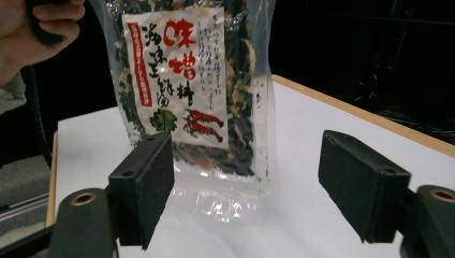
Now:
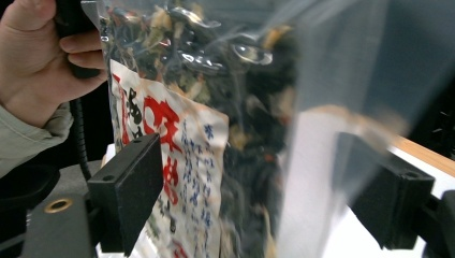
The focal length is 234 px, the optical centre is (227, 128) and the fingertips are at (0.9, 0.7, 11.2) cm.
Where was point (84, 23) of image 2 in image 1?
out of view
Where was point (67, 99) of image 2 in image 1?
[32, 62]
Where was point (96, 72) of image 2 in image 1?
[60, 38]
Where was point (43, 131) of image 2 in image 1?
[7, 92]
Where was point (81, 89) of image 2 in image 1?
[45, 53]
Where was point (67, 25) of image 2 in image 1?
out of view
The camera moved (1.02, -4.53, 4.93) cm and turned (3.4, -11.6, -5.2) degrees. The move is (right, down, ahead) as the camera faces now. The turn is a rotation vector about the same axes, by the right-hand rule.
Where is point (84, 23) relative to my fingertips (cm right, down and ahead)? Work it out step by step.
Match in image 1: out of view, so can't triangulate
Depth ≈ 20.2 cm
Right of the camera ≈ -12.5 cm
Down from the camera ≈ -9.2 cm
From the fingertips = (right, down, depth) - fingertips = (-12.5, -9.2, 20.2) - (0.9, 0.7, 11.2) = (-13.4, -9.9, 9.0) cm
Would closing now pinch that exact spot? no
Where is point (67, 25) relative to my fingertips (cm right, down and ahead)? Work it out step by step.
Match in image 1: out of view, so can't triangulate
Depth ≈ 19.7 cm
Right of the camera ≈ -13.6 cm
Down from the camera ≈ -8.8 cm
From the fingertips = (right, down, depth) - fingertips = (-13.6, -8.8, 19.7) - (0.9, 0.7, 11.2) = (-14.5, -9.5, 8.5) cm
Would closing now pinch that exact spot? no
